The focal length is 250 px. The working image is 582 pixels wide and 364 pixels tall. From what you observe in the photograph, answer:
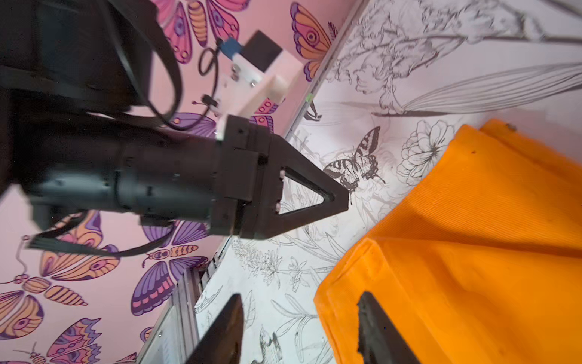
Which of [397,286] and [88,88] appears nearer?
[88,88]

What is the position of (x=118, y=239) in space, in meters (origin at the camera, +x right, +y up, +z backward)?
(-0.303, -0.092, -0.463)

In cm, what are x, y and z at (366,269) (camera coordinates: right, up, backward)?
(7.0, -7.4, -23.5)

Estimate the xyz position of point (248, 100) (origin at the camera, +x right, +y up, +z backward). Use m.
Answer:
(-0.031, 0.056, -0.181)

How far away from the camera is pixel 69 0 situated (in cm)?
11.5

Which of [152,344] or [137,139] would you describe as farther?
[152,344]

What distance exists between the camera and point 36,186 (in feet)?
0.443

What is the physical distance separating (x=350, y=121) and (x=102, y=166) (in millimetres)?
255

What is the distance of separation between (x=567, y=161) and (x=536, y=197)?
0.027m

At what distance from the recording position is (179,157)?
143 millimetres

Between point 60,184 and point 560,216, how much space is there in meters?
0.282

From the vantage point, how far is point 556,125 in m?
0.167

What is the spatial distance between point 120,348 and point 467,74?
2.655 ft

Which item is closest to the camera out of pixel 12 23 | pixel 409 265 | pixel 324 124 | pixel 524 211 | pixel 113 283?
pixel 12 23

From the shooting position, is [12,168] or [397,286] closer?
[12,168]

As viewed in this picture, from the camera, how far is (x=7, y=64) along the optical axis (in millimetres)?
116

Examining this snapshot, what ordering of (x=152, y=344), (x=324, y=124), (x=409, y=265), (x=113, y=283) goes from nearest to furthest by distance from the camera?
(x=409, y=265), (x=324, y=124), (x=113, y=283), (x=152, y=344)

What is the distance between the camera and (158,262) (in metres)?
0.526

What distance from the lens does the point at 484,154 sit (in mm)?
182

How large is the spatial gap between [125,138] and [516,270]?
0.246m

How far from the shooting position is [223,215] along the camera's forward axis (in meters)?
0.135

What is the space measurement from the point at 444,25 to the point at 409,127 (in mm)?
105

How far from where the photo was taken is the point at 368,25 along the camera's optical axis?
0.324 metres
